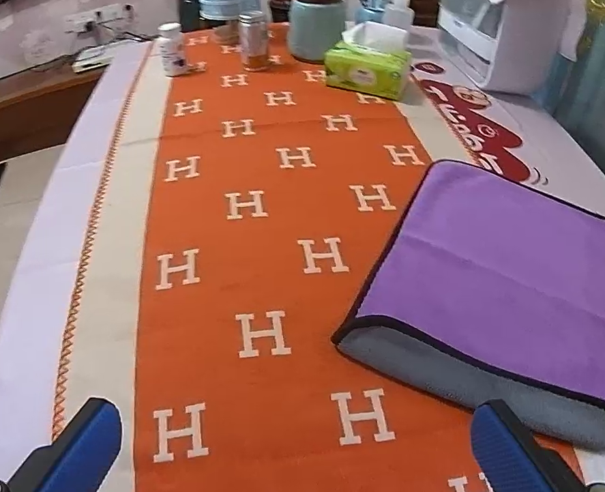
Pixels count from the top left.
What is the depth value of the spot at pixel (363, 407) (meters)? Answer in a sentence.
Along the camera's viewing axis, the spot at pixel (363, 407) is 0.321 meters out.

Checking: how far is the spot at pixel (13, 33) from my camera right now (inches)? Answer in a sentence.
The spot at pixel (13, 33) sits 67.3 inches from the camera.

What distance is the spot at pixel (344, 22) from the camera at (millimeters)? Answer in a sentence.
The camera sees the spot at pixel (344, 22) at a depth of 720 millimeters.

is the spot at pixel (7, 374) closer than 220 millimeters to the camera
no

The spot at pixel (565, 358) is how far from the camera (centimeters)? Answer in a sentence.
The spot at pixel (565, 358) has a depth from the camera of 34.2 centimeters.

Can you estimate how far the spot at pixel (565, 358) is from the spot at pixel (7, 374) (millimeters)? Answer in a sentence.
The spot at pixel (565, 358) lies at a distance from the spot at pixel (7, 374) of about 552 millimeters.

